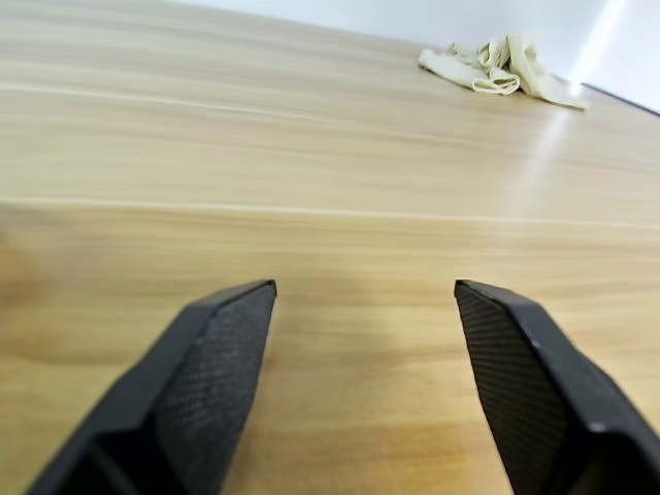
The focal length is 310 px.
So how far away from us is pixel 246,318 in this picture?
8.1 centimeters

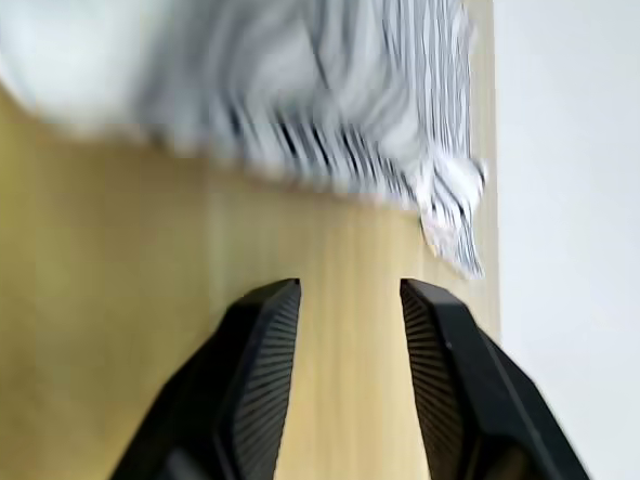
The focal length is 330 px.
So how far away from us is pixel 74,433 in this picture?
8.6 centimeters

